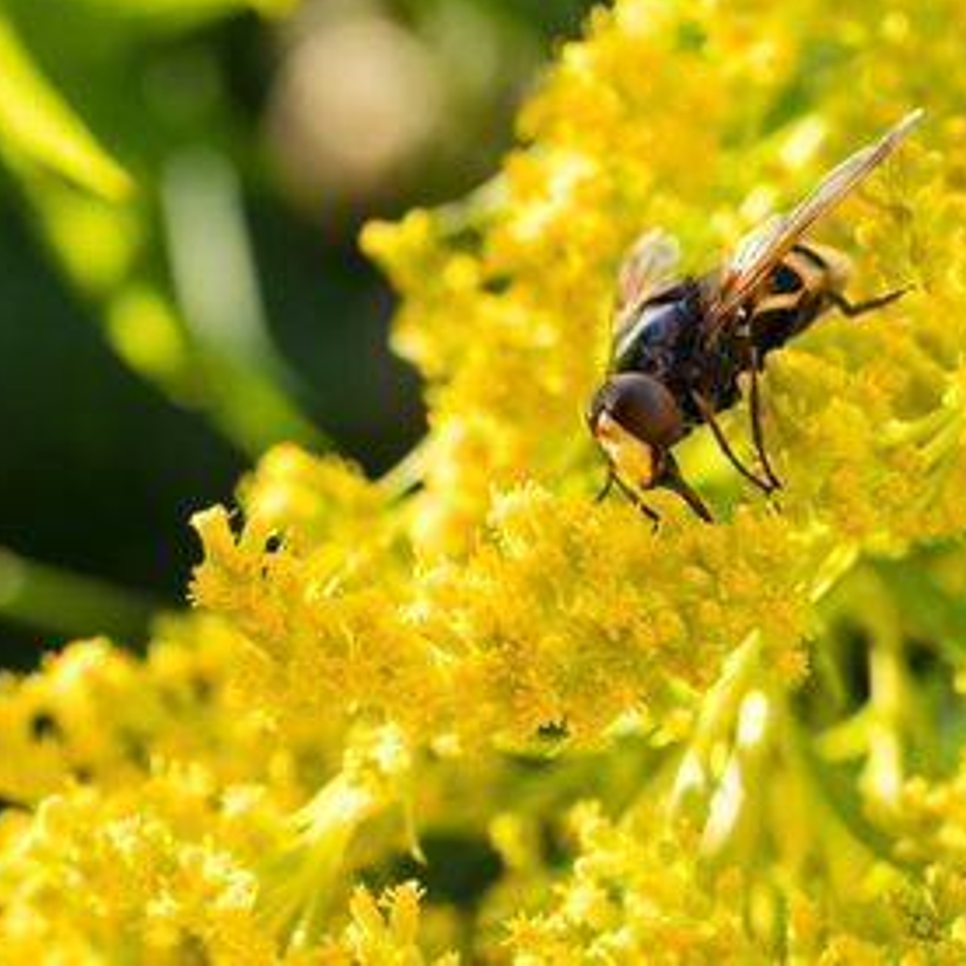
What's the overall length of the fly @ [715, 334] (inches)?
0.8 inches
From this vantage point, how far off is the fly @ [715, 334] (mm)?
182 millimeters
